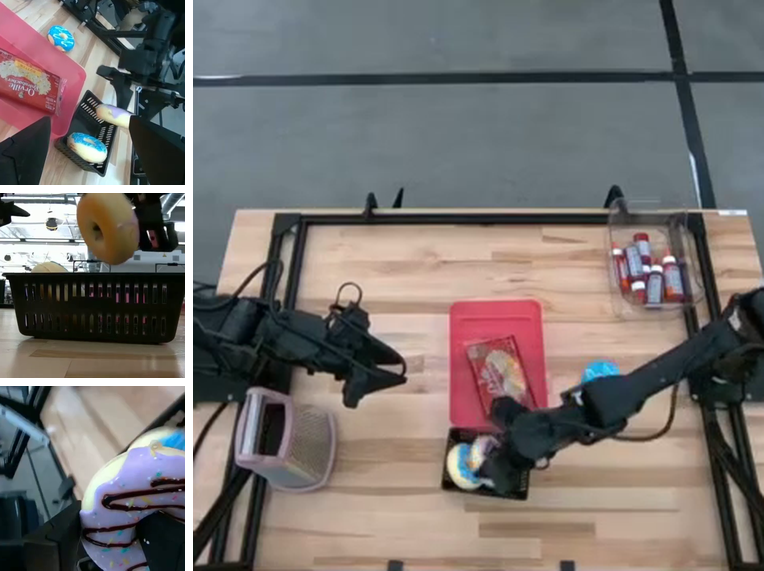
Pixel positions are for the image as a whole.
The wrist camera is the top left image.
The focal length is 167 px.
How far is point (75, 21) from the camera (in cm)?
61.2
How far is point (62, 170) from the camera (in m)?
0.33
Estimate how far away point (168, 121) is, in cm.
247.5
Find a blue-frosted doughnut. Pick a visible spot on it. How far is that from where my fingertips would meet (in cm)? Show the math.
Where the fingertips would meet: pixel (92, 123), depth ≈ 11.0 cm
Blue-frosted doughnut: pixel (87, 145), depth ≈ 30.9 cm
Forward = object depth - fingertip depth = 30.9 - 11.0 = 19.9 cm
Right of the fingertips ≈ 0.9 cm
Down from the fingertips ≈ 7.7 cm
Straight-line distance = √(forward² + right² + down²) = √(19.9² + 0.9² + 7.7²) = 21.4 cm
